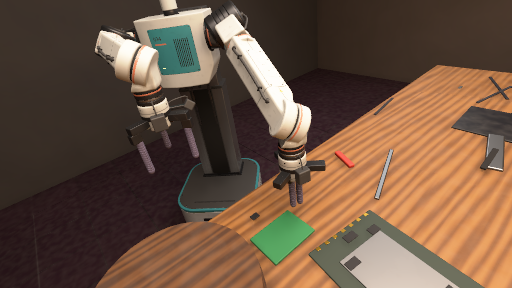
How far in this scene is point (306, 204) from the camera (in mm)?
751

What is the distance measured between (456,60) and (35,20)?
152.72 inches

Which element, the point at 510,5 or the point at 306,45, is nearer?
the point at 510,5

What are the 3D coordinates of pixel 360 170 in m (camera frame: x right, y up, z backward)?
(0.341, -0.086, -0.843)

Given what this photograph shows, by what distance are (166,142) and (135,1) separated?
215.7 centimetres

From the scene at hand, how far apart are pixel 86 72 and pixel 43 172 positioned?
0.959m

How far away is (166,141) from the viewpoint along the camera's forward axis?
0.730 meters

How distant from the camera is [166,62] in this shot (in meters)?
1.146

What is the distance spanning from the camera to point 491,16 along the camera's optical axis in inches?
95.26

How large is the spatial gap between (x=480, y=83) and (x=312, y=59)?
2996 millimetres

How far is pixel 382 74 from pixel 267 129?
1.894m

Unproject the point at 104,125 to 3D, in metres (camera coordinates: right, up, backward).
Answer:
(-1.442, 0.176, -2.461)

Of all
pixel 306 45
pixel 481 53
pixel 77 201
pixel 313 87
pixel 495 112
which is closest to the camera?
pixel 495 112

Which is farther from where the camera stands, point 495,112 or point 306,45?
point 306,45

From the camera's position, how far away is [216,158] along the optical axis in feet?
5.465

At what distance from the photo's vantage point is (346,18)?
11.451 feet

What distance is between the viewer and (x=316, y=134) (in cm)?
250.2

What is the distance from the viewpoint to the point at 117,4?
2210 mm

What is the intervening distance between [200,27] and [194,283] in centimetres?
95.1

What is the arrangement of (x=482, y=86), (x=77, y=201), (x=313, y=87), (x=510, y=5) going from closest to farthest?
(x=482, y=86), (x=77, y=201), (x=510, y=5), (x=313, y=87)

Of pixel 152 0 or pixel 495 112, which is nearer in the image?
pixel 495 112

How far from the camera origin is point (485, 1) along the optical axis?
240.7 centimetres

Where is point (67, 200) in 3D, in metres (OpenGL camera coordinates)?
(-1.570, -0.471, -2.153)
